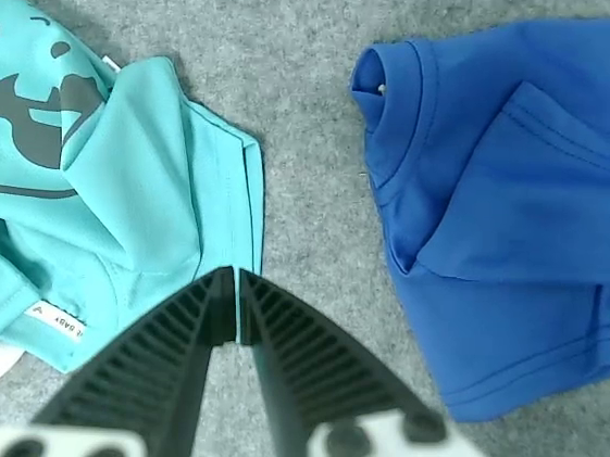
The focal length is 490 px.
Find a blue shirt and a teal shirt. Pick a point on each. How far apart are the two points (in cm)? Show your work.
Blue shirt: at (488, 134), depth ~ 24.3 cm
Teal shirt: at (83, 190), depth ~ 22.8 cm
Offset in the image plane ~ 19.7 cm
Depth offset = 24.3 - 22.8 = 1.5 cm
Distance = sqrt(offset in the image plane**2 + depth offset**2) = sqrt(19.7**2 + 1.5**2) = 19.8 cm
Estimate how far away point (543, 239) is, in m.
0.24
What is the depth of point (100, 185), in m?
0.23
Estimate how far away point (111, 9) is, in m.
0.27
